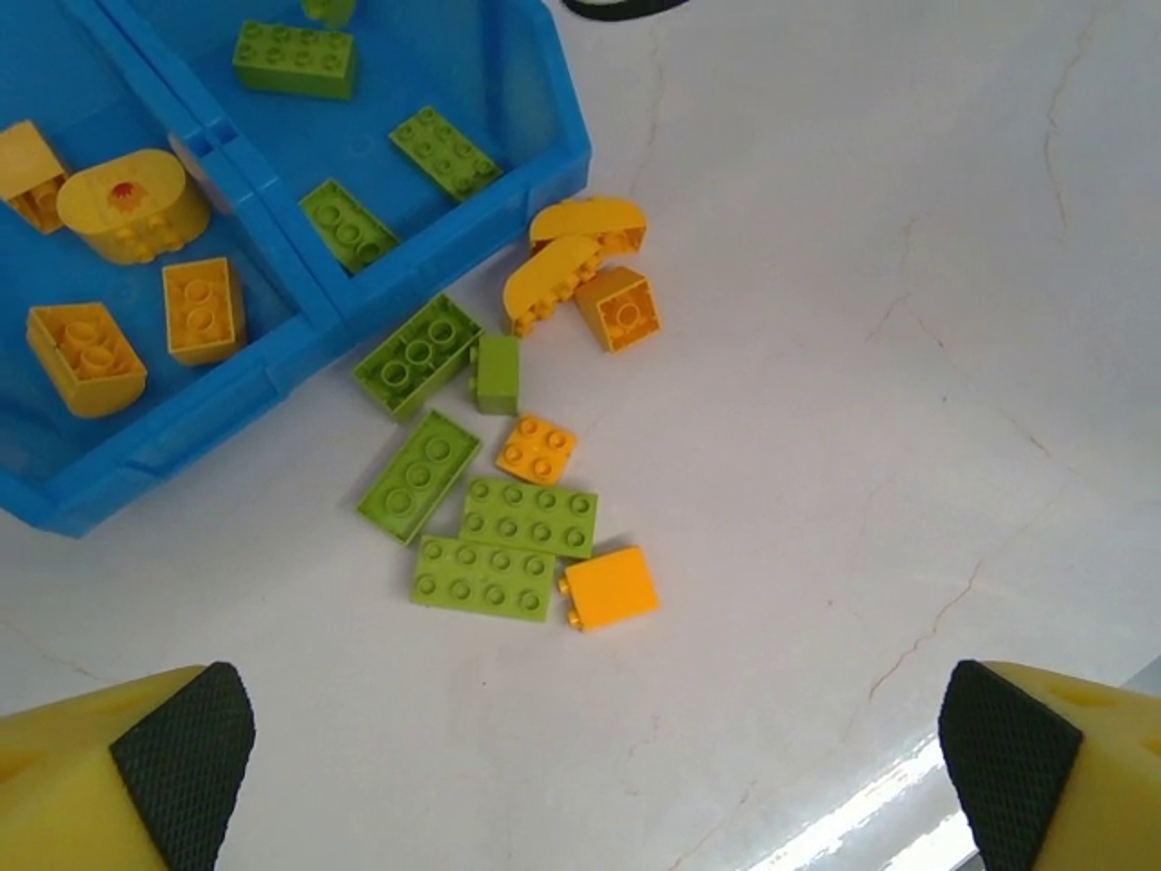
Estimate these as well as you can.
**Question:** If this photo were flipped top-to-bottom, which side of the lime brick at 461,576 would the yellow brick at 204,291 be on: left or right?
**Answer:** left

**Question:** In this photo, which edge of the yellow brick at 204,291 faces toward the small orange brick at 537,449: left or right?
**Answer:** right

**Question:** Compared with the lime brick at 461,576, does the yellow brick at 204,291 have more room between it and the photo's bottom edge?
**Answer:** yes

